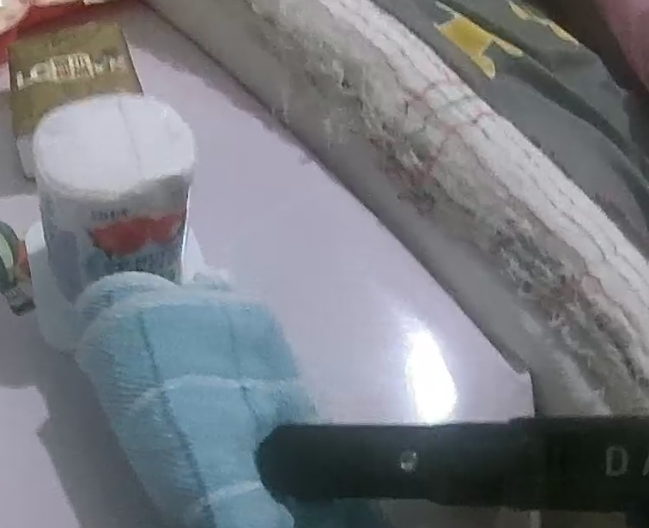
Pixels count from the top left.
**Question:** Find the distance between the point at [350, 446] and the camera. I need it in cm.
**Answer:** It's roughly 14.1 centimeters from the lens.

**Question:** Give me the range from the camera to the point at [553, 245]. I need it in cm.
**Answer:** That's 24.8 centimeters.

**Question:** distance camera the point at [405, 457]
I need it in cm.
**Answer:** I'd say 13.7 centimeters.

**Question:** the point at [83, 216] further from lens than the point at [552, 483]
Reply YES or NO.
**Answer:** YES.

